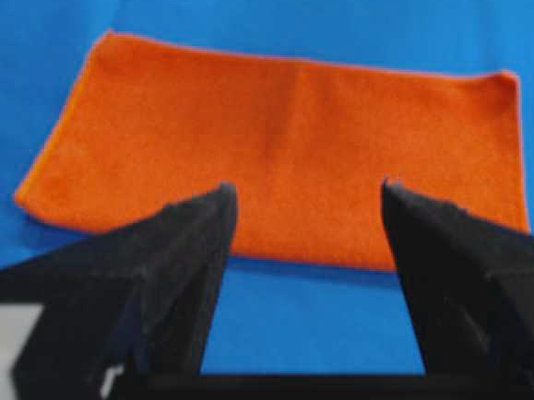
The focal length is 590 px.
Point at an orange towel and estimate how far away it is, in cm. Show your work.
Pixel: (162, 123)
Edges: (54, 131), (522, 180)
Apparent span = sqrt((522 - 54)^2 + (180 - 131)^2) = 471 px
Actual span: about 30.3 cm
Distance from the camera = focal length * actual span / apparent span = 590 * 30.3 / 471 = 38.0 cm
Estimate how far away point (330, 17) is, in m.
0.444
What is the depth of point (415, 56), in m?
0.424
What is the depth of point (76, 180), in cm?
36.6
